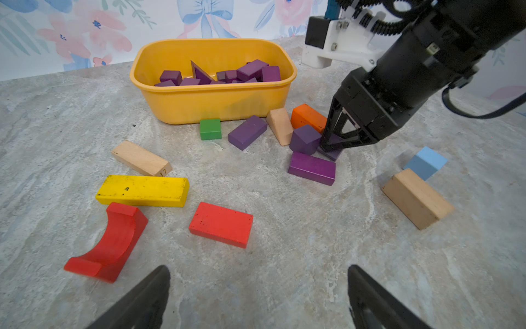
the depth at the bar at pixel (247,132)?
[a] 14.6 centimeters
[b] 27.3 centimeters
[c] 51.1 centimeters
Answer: [b] 27.3 centimeters
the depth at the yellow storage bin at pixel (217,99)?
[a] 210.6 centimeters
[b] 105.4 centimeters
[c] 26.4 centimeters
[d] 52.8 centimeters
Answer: [c] 26.4 centimeters
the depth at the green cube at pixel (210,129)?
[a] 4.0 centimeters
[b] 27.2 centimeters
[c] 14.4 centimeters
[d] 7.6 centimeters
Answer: [b] 27.2 centimeters
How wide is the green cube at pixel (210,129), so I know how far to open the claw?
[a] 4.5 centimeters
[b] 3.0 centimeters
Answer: [b] 3.0 centimeters
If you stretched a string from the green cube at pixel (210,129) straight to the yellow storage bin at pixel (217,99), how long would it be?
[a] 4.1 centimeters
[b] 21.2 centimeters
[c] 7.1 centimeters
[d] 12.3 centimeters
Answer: [a] 4.1 centimeters
